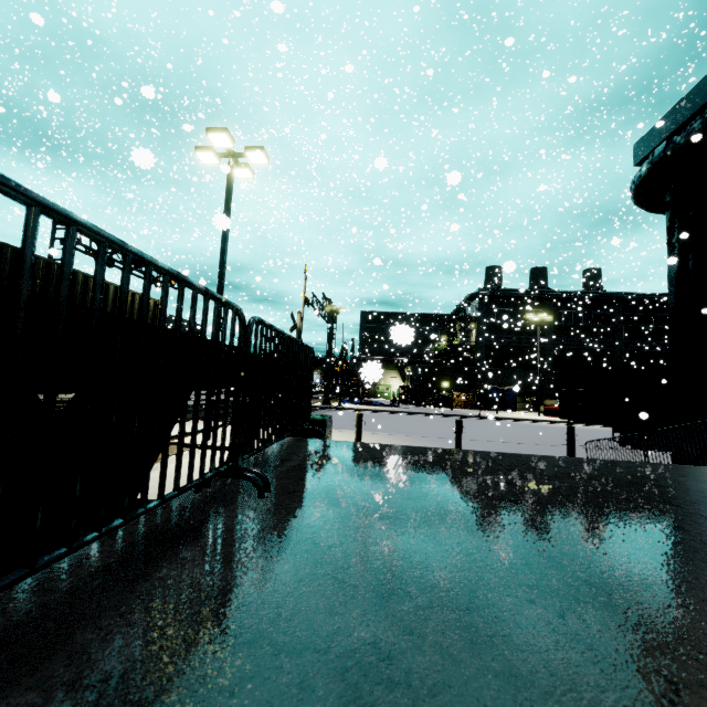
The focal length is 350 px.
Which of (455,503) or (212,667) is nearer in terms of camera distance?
(212,667)

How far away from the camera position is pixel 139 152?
8.48ft

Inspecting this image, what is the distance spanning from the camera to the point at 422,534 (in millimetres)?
1489

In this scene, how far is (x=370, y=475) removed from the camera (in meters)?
2.41

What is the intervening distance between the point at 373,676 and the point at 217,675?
325 millimetres

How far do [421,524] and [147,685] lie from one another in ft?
3.79

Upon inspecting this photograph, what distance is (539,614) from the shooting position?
99 centimetres

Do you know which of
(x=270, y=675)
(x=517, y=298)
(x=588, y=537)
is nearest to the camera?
(x=270, y=675)

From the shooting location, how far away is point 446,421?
26.0 metres

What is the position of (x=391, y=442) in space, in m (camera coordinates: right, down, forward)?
(1.41, 3.29, 13.09)

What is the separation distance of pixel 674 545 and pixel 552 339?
4736cm

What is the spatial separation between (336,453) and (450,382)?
42502 mm

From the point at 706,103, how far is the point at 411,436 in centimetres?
1339

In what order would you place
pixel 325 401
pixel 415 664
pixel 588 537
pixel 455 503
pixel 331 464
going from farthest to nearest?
pixel 325 401 → pixel 331 464 → pixel 455 503 → pixel 588 537 → pixel 415 664

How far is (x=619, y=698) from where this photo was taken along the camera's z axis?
725 millimetres

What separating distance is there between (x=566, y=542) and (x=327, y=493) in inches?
45.1

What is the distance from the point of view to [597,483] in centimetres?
254

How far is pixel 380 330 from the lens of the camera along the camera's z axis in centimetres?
6138

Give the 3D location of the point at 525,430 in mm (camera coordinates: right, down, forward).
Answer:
(11070, 4948, 22781)

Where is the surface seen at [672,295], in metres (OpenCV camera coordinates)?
(9.61, -1.75, 10.66)

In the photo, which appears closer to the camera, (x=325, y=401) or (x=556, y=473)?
(x=556, y=473)

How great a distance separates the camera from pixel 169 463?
8.80 metres

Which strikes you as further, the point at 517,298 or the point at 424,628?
the point at 517,298
